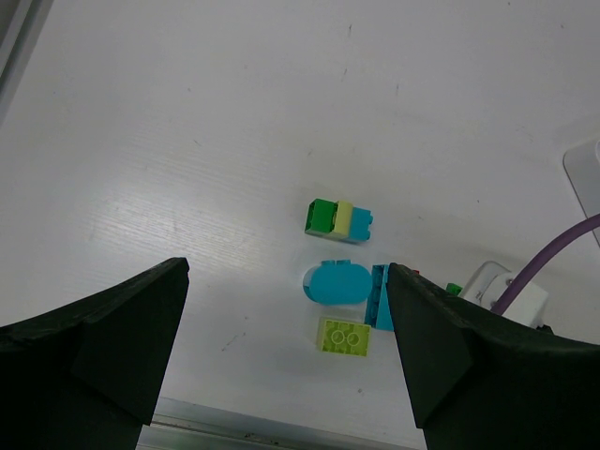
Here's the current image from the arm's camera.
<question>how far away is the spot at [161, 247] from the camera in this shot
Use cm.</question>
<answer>35.4</answer>
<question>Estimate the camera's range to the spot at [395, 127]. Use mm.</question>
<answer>416</answer>
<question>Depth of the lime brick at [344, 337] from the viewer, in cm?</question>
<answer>35.9</answer>
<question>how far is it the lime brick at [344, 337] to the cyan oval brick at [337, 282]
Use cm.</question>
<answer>5.5</answer>
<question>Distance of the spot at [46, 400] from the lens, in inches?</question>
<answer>2.7</answer>
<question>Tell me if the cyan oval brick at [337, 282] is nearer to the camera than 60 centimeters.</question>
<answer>yes</answer>
